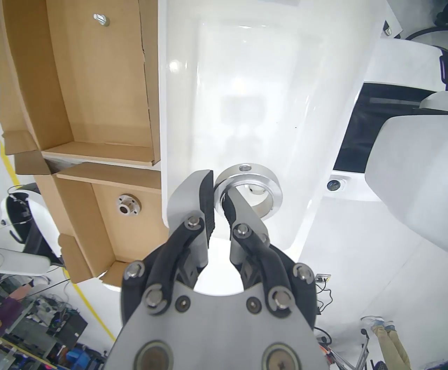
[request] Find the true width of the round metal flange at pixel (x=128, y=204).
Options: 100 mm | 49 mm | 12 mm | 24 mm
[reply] 49 mm
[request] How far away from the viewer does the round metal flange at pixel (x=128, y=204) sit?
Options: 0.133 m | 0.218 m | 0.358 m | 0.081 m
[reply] 0.358 m
